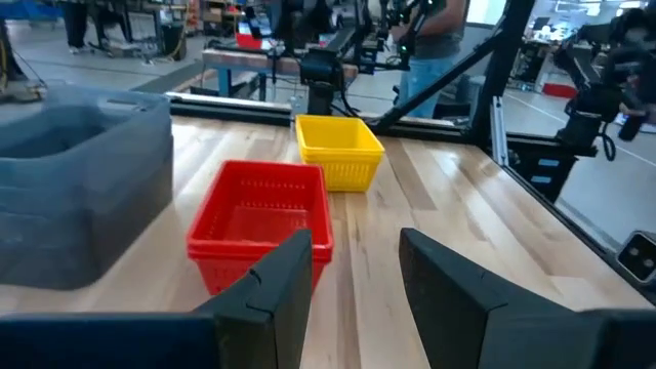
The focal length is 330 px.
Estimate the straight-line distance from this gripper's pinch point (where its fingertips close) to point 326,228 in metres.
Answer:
0.174

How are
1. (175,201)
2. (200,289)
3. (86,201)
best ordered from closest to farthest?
(86,201)
(200,289)
(175,201)

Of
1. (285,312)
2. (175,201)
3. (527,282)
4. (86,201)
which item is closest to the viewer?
(285,312)

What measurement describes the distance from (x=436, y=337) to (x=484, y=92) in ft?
2.507

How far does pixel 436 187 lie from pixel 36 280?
503 millimetres

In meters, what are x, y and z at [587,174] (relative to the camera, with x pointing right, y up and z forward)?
(2.510, 0.124, 3.201)

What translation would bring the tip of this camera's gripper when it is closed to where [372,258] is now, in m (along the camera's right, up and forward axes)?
(0.036, -0.060, 0.257)

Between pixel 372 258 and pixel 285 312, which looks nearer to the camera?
pixel 285 312

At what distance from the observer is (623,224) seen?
244.2cm

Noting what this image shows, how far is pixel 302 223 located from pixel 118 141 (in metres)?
0.201

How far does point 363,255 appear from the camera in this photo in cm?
36.8

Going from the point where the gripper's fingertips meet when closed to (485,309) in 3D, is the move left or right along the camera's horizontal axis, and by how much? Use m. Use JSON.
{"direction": "right", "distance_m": 0.018}

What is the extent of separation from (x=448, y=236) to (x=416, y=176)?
167 mm

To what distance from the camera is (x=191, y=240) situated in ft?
0.816

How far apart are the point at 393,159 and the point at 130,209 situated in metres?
0.442

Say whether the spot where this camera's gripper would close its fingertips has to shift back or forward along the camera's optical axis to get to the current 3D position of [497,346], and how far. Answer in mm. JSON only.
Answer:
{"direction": "back", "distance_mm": 53}

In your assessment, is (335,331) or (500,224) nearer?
(335,331)

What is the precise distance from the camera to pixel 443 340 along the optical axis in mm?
76

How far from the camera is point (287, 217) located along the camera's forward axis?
394 mm

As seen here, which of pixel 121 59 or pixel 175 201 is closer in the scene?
pixel 175 201

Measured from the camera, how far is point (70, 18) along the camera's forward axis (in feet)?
12.440

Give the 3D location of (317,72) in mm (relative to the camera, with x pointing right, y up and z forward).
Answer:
(-24, 214, 615)

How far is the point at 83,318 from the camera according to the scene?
35mm

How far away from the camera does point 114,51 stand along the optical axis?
4092 mm

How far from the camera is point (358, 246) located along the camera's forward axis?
0.382 m

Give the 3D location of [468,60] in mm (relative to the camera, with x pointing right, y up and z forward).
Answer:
(300, 274, 715)

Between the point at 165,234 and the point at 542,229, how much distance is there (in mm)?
488
